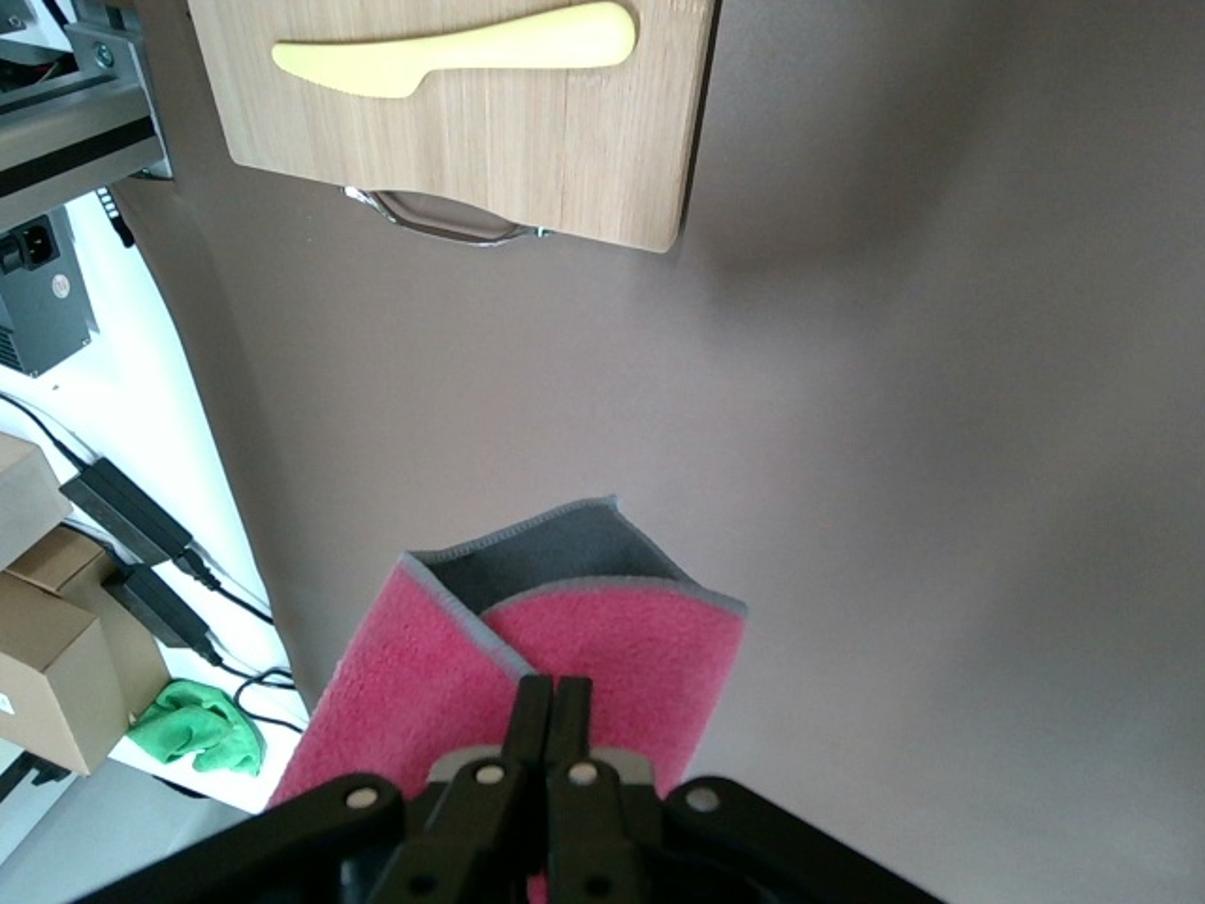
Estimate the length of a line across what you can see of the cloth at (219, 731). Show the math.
True size ≈ 14.8 cm
Edges: (145, 713), (264, 743)
Apparent size = √((264 - 145)² + (743 - 713)²) = 123 px
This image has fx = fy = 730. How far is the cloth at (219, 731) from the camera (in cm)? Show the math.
Distance = focal length · true size / apparent size = 730 · 14.8 / 123 = 87.8 cm
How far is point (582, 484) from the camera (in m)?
0.47
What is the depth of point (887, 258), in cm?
32.3
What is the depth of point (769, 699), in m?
0.56
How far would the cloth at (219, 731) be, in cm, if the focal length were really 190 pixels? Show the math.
Distance = focal length · true size / apparent size = 190 · 14.8 / 123 = 22.9 cm
